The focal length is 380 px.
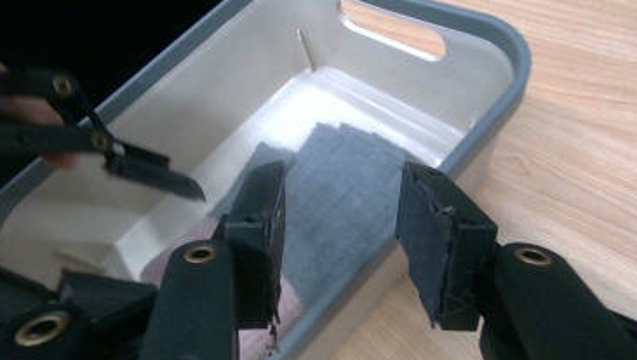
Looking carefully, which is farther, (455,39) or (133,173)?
(455,39)

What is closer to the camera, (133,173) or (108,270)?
(133,173)

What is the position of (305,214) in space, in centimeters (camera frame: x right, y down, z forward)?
(-0.8, 2.1, 23.4)

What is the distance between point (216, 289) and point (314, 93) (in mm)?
260

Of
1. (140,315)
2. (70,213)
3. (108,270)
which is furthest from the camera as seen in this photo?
(108,270)

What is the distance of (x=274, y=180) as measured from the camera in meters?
0.09

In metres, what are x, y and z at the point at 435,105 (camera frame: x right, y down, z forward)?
(0.076, -0.049, 0.247)

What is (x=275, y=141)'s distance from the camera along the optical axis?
0.29 metres

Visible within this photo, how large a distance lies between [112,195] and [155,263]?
0.06 m

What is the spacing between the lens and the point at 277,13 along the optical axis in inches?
10.85

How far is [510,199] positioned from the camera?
22.5 cm

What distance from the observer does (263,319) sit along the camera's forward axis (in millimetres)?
79

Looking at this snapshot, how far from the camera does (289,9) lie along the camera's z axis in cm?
27.5

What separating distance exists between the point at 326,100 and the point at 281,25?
0.07m

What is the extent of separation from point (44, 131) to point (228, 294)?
0.364 ft

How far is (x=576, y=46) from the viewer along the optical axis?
0.875 feet

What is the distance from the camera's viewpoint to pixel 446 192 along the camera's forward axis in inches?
3.39

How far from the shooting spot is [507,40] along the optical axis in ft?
0.57

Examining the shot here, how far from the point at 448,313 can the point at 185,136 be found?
0.24 metres

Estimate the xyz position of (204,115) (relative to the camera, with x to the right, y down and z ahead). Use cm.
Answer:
(-8.6, -4.9, 28.2)

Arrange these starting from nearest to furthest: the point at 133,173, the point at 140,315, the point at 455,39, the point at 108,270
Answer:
the point at 140,315 → the point at 133,173 → the point at 455,39 → the point at 108,270

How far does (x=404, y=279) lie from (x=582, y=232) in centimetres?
9.7

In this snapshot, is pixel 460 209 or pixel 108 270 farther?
pixel 108 270
